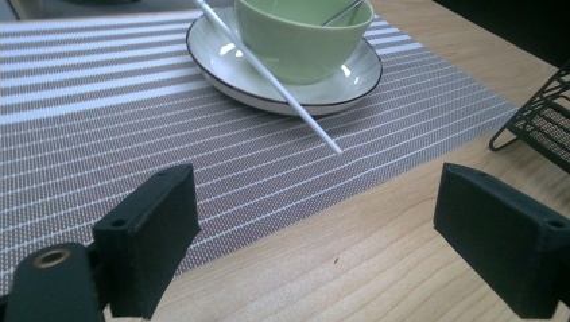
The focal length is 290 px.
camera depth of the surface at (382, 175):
0.223 meters
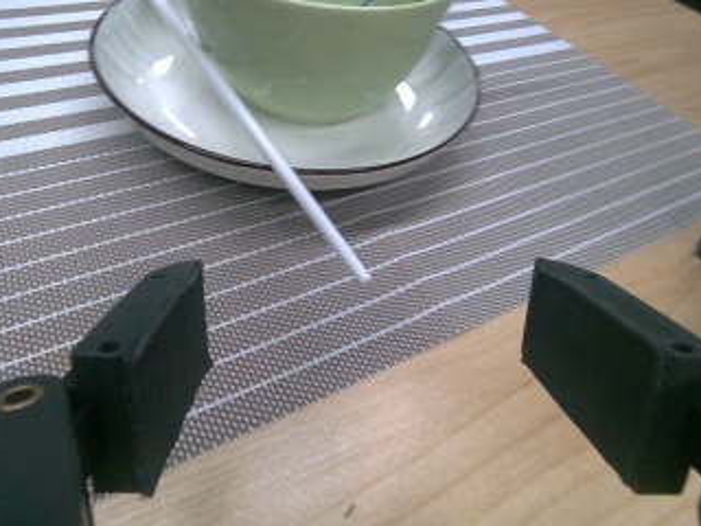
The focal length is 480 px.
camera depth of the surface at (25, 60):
0.233 meters
